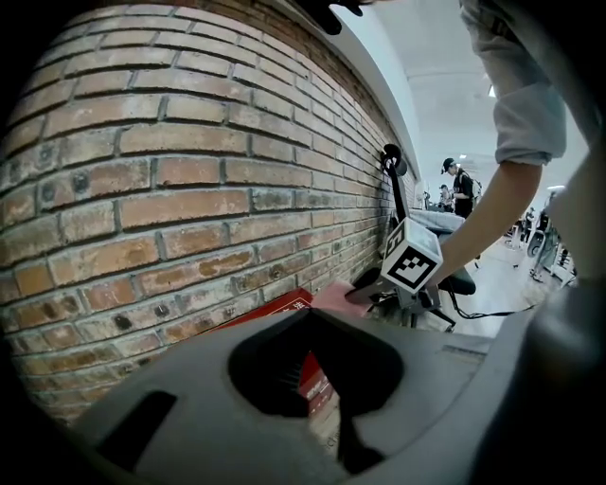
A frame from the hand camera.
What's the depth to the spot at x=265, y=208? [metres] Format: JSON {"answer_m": 0.313}
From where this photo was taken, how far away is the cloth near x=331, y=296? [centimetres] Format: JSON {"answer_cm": 30.0}
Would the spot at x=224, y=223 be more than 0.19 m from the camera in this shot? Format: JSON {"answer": true}
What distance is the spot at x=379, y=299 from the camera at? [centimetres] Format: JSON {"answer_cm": 23.4}
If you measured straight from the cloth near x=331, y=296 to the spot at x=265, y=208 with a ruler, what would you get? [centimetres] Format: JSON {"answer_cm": 24.7}
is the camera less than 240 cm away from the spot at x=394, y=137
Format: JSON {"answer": true}
